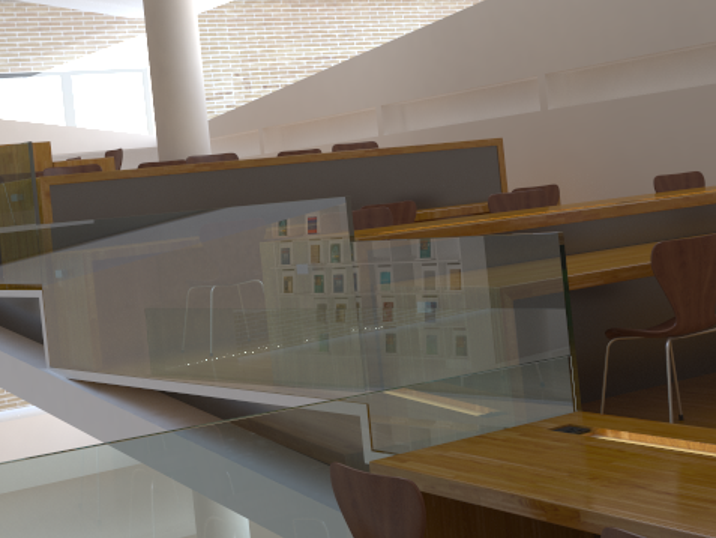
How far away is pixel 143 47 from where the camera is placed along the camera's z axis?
602 inches

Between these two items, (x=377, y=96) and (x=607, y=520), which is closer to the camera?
(x=607, y=520)

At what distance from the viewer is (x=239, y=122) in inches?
539

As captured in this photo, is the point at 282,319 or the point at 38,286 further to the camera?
the point at 38,286

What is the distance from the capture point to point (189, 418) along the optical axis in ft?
20.8

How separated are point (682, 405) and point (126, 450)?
8.41 feet

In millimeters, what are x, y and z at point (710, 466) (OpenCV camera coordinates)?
(837, 466, 3181)

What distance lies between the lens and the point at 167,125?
35.1 feet

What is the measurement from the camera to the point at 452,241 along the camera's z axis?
14.6ft

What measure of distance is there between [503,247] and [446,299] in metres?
0.36

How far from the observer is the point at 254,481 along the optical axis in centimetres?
359

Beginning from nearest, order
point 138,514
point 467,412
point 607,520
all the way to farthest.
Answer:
point 607,520 → point 138,514 → point 467,412

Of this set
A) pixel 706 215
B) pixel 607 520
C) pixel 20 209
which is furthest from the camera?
pixel 20 209

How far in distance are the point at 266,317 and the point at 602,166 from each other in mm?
4349

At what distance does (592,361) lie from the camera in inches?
216

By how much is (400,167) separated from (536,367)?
4.55 metres

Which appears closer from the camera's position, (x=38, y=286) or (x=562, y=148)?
(x=38, y=286)

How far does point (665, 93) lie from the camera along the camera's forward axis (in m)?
8.57

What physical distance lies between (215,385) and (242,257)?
2.10 feet

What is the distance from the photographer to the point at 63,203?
729cm

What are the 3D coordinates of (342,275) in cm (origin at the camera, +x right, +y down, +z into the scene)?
(-6, 2, 499)

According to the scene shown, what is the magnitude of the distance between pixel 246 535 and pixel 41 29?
12.0 m

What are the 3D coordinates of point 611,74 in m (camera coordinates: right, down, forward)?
(1.79, -1.37, 9.28)
